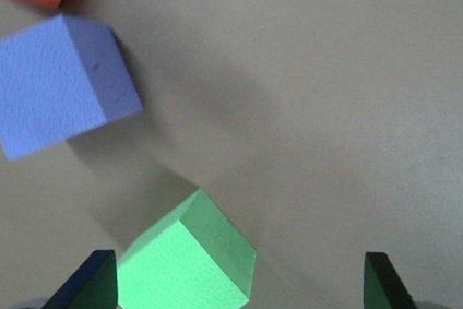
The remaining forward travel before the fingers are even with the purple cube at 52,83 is 2.5 inches.
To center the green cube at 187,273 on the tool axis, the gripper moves 1.3 inches to the left and 1.2 inches down.
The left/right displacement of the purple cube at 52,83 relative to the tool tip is 4.0 inches to the left.
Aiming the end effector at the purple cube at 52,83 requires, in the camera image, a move up.
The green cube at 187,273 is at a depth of 9.1 inches.
